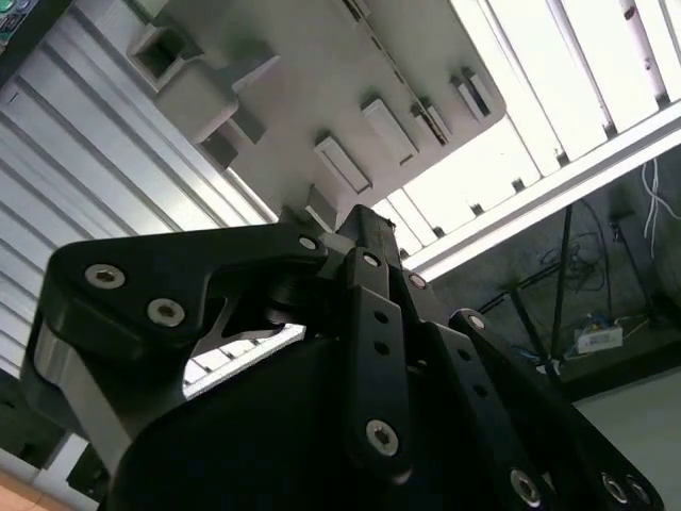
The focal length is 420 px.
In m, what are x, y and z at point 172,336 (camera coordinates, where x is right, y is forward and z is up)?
(-0.028, 0.071, -0.014)

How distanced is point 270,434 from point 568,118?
0.358 m

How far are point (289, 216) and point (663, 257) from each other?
1458 mm

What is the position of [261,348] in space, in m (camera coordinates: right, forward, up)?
(-0.089, 0.483, -0.110)

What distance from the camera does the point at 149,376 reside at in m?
0.073

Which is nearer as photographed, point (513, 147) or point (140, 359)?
point (140, 359)

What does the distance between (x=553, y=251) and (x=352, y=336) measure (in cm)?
144.3

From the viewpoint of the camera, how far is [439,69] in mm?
312

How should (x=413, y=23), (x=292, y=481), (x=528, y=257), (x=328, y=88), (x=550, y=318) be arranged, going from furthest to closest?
(x=550, y=318) > (x=528, y=257) > (x=328, y=88) > (x=413, y=23) > (x=292, y=481)

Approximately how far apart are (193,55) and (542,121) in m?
0.274

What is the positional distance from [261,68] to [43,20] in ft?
0.535

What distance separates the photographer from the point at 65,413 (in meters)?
0.083

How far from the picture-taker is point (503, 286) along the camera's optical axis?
1431 millimetres

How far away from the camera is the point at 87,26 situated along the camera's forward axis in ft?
1.028

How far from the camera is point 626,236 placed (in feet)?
4.274

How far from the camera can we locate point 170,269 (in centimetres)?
8.4

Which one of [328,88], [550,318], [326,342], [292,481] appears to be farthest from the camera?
[550,318]

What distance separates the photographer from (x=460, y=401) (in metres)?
0.081

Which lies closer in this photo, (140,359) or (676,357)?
(140,359)

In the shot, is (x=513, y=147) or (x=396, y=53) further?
(x=513, y=147)

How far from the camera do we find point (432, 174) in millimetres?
364

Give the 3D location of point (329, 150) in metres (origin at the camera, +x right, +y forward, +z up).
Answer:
(-0.008, 0.339, 0.082)

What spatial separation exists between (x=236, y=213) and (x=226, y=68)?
18.3 cm
